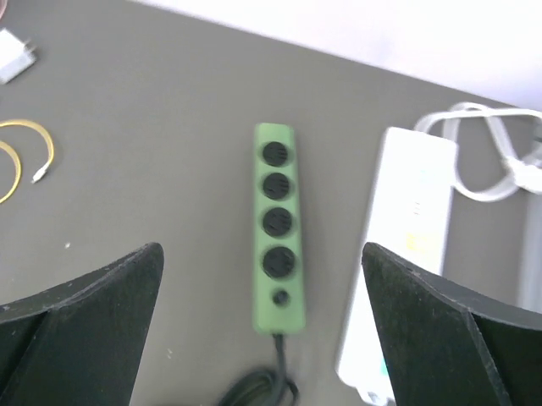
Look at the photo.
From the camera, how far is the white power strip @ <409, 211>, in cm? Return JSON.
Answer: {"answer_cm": 38.1}
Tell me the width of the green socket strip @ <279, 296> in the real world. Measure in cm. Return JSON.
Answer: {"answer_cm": 5.0}
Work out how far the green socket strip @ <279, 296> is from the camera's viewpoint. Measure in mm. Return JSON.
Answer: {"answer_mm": 323}
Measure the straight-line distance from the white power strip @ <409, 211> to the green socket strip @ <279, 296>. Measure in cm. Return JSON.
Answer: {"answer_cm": 18.1}
